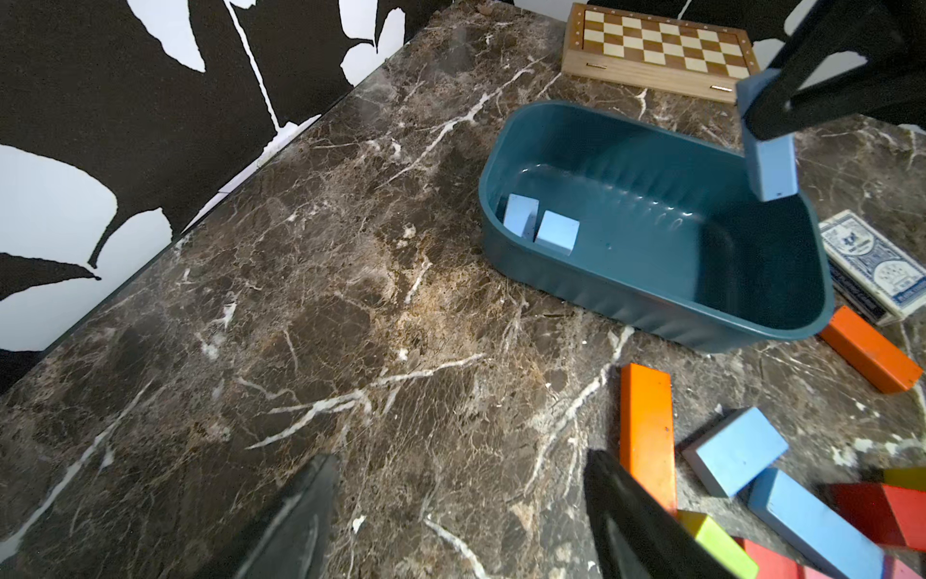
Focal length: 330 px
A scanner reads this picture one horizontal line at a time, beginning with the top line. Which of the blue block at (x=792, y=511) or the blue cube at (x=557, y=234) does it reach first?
the blue cube
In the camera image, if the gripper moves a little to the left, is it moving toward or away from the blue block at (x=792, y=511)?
away from
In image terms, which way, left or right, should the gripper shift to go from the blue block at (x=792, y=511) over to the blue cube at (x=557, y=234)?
left
